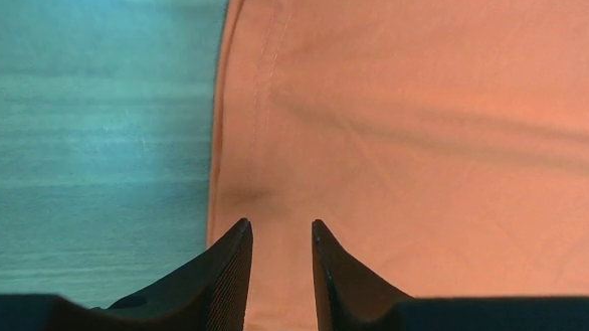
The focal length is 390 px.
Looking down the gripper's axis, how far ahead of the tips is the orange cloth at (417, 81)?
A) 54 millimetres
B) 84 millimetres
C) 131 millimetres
A

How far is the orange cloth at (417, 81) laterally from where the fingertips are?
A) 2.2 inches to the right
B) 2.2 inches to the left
A

